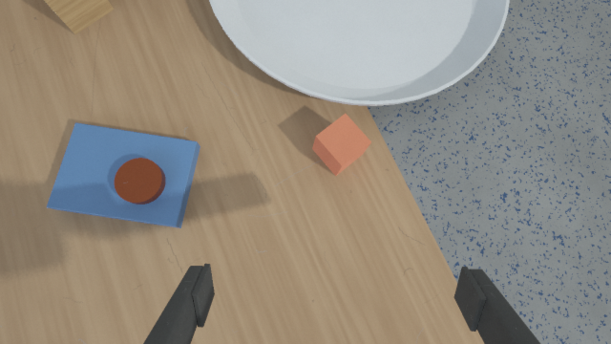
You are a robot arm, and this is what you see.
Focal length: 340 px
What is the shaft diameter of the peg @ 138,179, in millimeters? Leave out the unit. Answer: 27
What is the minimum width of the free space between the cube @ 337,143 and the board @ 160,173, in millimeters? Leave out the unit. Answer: 74
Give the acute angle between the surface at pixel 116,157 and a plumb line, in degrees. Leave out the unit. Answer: 90
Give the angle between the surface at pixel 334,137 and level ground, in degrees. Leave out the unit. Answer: 0
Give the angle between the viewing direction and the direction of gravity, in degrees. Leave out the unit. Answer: 15
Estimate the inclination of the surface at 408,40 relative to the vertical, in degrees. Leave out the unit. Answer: 90
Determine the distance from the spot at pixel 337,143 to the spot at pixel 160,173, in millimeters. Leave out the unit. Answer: 106
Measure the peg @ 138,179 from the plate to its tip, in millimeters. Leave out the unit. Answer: 7
